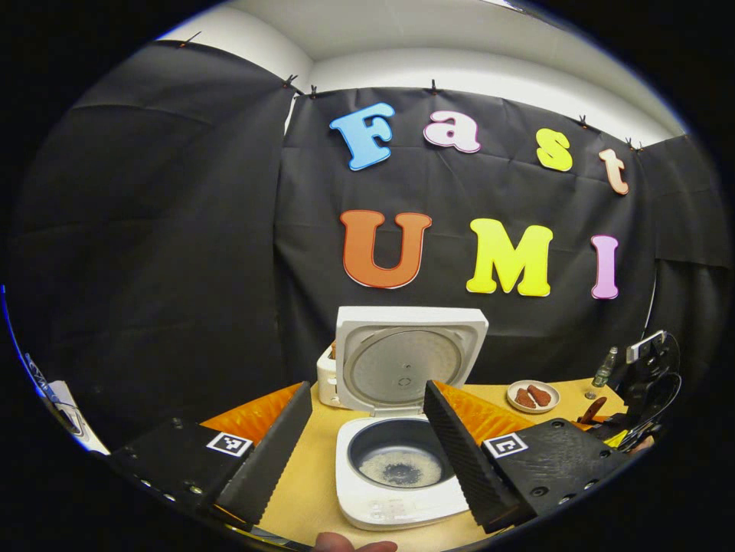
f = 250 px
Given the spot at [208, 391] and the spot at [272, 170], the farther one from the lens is the spot at [272, 170].
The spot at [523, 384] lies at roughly 64.3 cm from the camera.
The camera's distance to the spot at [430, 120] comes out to 73.2 cm.
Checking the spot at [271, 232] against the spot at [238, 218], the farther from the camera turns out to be the spot at [271, 232].
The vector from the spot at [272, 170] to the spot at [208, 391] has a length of 89.5 cm.
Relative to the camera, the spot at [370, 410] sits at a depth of 38.3 cm.
